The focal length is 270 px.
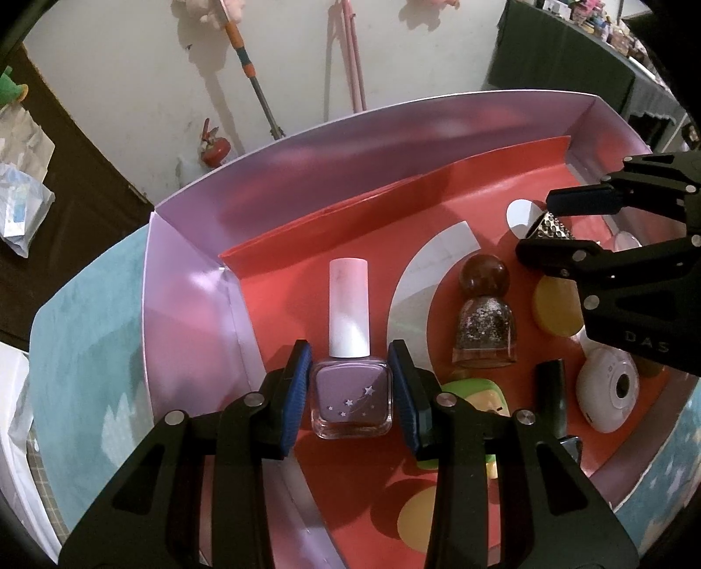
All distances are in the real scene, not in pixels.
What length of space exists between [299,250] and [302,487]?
5.01 inches

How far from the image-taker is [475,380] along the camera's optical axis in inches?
3.84

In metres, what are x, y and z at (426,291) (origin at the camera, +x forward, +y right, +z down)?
(0.138, 0.041, 0.006)

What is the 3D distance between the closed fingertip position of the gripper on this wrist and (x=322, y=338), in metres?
0.014

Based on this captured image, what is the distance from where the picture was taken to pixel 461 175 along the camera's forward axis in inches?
5.47

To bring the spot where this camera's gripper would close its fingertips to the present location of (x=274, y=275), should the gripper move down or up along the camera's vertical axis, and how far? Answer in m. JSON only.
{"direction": "up", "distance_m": 0.037}

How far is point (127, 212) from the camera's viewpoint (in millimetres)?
835

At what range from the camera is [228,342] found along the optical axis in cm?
12.9

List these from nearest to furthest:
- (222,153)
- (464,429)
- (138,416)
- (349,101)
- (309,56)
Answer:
(464,429) < (138,416) < (309,56) < (222,153) < (349,101)

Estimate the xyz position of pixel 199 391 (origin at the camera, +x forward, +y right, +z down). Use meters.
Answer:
(0.092, -0.061, 0.046)

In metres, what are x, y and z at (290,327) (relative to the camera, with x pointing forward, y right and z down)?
(0.139, -0.030, 0.025)

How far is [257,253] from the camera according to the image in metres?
0.135

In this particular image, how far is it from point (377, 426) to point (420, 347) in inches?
1.81

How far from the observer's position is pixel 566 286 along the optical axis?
11.2 cm

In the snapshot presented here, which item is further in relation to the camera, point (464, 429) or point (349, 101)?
point (349, 101)

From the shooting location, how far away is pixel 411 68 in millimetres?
877

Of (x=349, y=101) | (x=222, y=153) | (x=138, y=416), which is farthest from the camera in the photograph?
(x=349, y=101)

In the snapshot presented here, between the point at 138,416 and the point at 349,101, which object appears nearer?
the point at 138,416

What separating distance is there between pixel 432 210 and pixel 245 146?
3.666ft

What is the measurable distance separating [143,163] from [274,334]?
119.5 cm

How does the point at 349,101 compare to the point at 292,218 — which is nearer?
the point at 292,218

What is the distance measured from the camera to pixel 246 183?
0.111 m

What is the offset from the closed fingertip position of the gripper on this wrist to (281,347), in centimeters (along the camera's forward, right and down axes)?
(0.6, -3.5, 0.1)

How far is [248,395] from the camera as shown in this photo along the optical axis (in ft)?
0.253

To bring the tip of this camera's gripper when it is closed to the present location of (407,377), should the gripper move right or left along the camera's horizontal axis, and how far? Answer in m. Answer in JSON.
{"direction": "right", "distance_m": 0.021}

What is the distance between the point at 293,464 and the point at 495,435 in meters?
0.099

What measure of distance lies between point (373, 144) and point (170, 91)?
1025 mm
